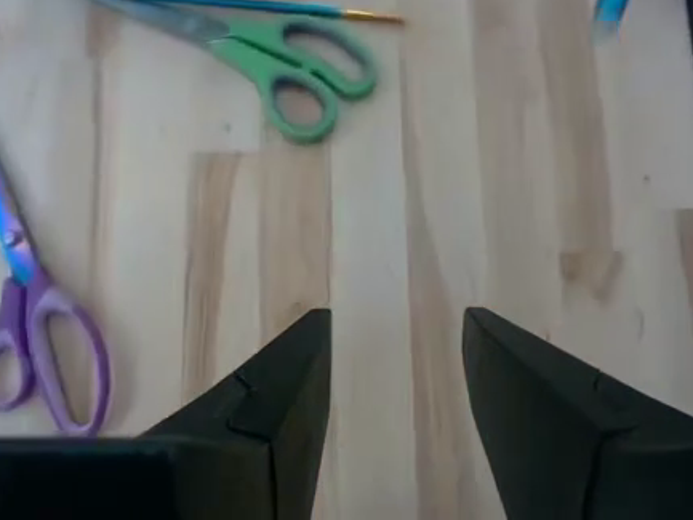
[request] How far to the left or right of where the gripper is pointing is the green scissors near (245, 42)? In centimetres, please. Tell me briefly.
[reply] For the green scissors near (245, 42): 7.7 cm to the left.
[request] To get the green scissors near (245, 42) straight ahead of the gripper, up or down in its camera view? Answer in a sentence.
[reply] The gripper should go up.
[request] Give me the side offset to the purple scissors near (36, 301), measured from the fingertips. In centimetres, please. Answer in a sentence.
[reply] I'd say 18.9 cm to the left.
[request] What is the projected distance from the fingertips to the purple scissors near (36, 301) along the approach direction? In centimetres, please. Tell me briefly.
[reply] The purple scissors near (36, 301): 16.3 cm.
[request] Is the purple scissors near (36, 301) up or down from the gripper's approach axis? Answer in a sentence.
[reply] In the gripper's frame, pointing straight at the purple scissors near (36, 301) requires the gripper to move down.
